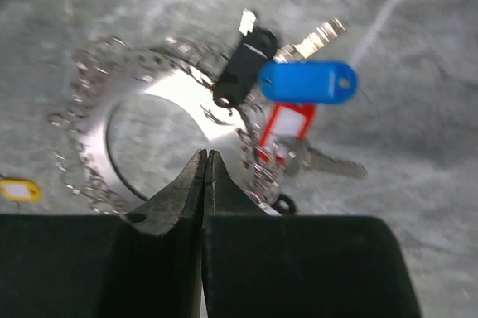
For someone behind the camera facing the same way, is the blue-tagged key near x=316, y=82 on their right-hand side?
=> yes
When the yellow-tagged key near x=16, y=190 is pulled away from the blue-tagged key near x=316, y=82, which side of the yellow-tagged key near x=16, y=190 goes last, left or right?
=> right
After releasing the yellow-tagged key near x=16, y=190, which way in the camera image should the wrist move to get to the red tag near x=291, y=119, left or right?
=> right
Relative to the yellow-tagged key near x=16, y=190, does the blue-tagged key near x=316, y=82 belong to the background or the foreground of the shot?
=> the foreground
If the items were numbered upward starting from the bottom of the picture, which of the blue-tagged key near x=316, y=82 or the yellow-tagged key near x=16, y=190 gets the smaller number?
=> the yellow-tagged key
